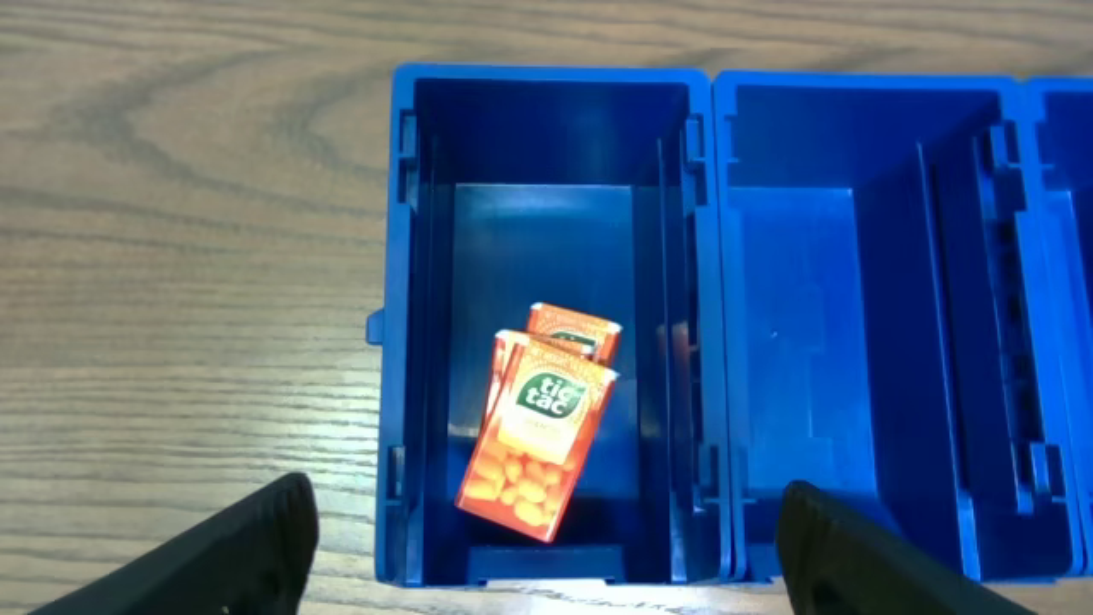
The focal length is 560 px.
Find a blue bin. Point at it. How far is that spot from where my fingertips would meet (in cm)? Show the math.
Where the fingertips would meet: at (535, 513), depth ≈ 9.6 cm
Blue bin: at (806, 221), depth ≈ 24.8 cm
Forward = object depth - fingertip depth = 24.8 - 9.6 = 15.2 cm
Right of the fingertips ≈ 12.3 cm
Down from the fingertips ≈ -7.5 cm
Distance = √(forward² + right² + down²) = √(15.2² + 12.3² + (-7.5)²) = 20.9 cm
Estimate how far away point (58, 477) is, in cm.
22.5
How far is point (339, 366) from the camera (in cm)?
23.5
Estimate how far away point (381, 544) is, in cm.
15.4
